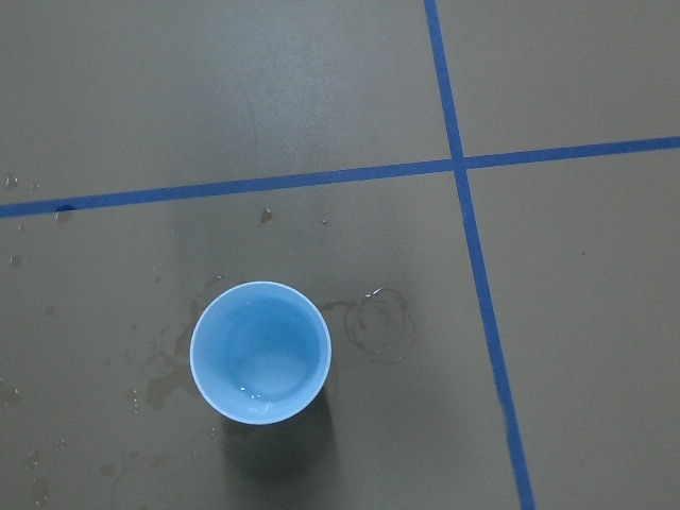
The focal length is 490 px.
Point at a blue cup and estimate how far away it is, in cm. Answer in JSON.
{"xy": [260, 339], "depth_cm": 34.3}
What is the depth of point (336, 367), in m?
0.351
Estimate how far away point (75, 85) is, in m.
0.391
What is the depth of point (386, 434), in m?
0.341
